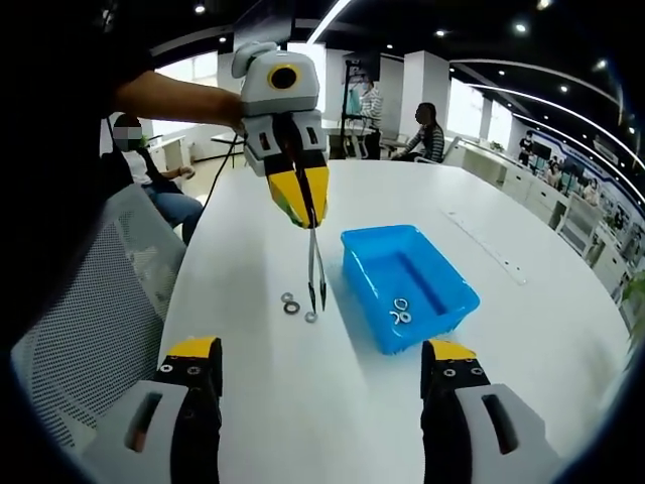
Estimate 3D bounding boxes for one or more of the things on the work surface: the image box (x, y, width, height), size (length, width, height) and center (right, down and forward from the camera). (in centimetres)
1. blue plastic tray: [341, 225, 139, 129]; [17.4, 13.0, 5.1]; [10.3, 5.0, 25.1] cm

